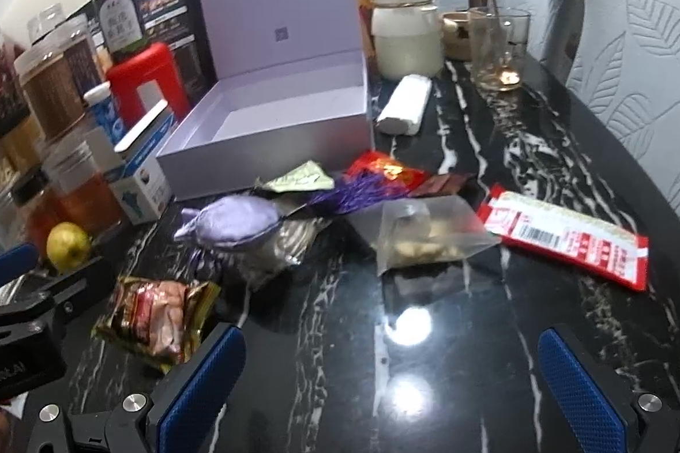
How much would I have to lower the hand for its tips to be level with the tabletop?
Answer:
~7 cm
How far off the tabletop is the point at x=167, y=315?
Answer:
~4 cm
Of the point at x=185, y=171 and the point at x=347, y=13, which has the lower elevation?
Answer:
The point at x=185, y=171
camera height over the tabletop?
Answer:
~19 cm
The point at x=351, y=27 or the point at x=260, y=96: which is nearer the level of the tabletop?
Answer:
The point at x=260, y=96
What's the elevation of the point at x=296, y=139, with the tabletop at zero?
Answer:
~4 cm
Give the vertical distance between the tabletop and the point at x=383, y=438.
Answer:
~0 cm
